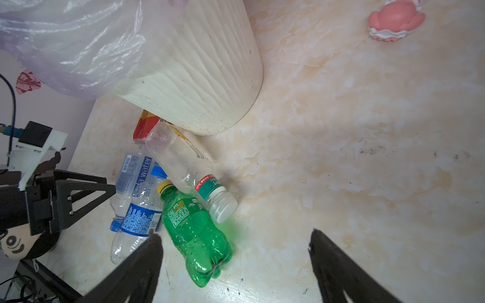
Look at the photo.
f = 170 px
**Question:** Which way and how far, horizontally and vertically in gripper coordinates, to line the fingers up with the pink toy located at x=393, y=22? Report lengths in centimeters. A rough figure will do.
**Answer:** In the end effector's frame, pointing the fingers straight at the pink toy located at x=393, y=22 calls for a shift of 21 centimeters to the right and 12 centimeters up.

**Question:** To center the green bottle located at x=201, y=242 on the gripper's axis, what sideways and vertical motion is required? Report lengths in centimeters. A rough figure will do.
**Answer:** Move the gripper 5 centimeters to the left and 12 centimeters down.

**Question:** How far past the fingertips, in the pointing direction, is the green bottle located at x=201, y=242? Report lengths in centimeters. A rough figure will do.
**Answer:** 9 centimeters ahead.

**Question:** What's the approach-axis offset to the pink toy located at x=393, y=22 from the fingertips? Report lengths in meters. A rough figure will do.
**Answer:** I'd say 0.21 meters.

